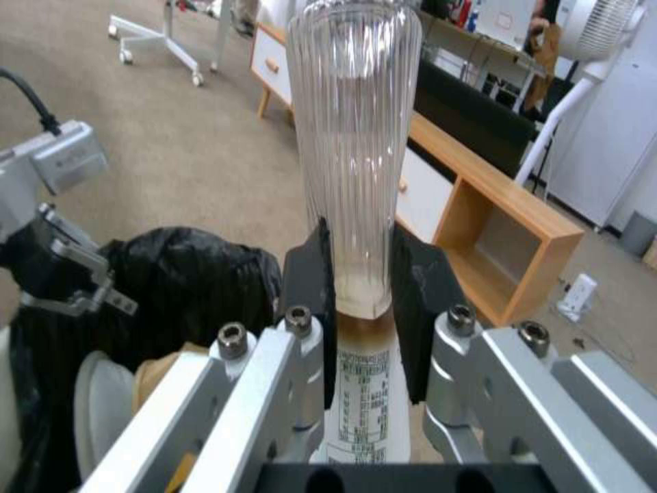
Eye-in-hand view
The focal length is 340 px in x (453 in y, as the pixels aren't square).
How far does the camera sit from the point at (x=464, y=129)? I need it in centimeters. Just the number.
139.1
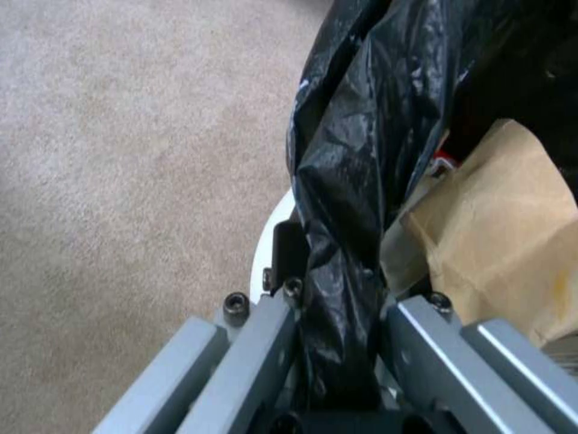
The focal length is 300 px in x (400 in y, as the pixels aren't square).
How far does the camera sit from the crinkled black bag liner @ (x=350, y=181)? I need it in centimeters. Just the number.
9.3
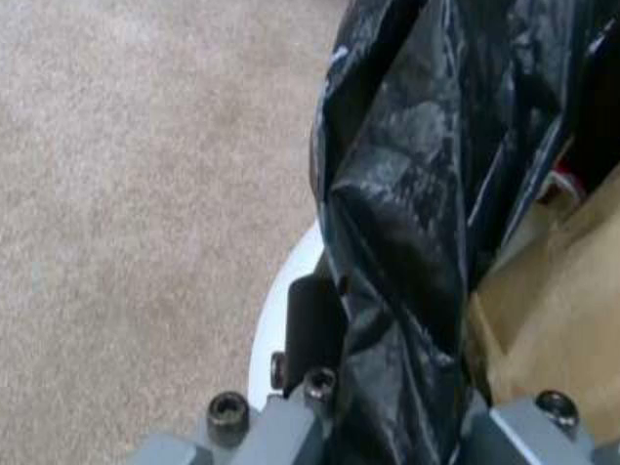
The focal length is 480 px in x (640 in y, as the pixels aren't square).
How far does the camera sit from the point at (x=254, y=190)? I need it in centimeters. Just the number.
65.2
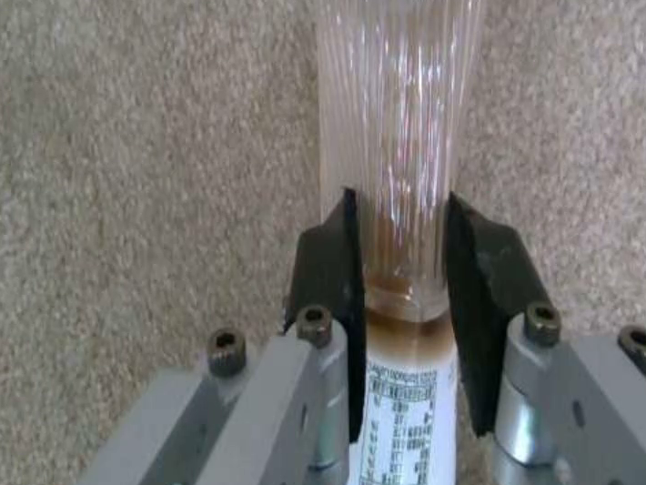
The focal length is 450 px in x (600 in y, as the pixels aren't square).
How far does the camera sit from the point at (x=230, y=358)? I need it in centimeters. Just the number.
8.3
